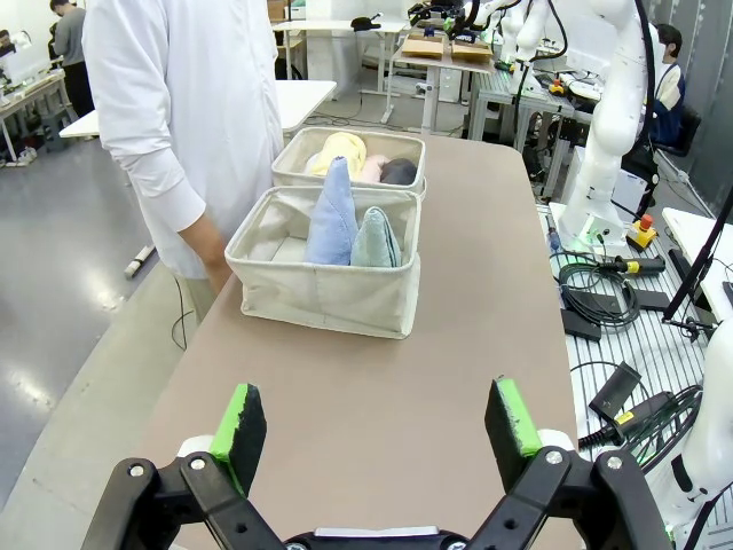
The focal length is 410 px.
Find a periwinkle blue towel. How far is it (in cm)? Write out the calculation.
Position in the image: (332, 234)
Opposite edges: (314, 207), (356, 215)
Size in the image = √((356 − 314)² + (215 − 207)²) = 43 px
Real size ≈ 6.9 cm
Depth = focal length × real size ÷ size in the image = 410 × 6.9 ÷ 43 = 65.8 cm
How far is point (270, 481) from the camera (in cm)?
46.1
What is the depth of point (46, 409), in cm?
138.2
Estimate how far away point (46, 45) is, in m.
2.996
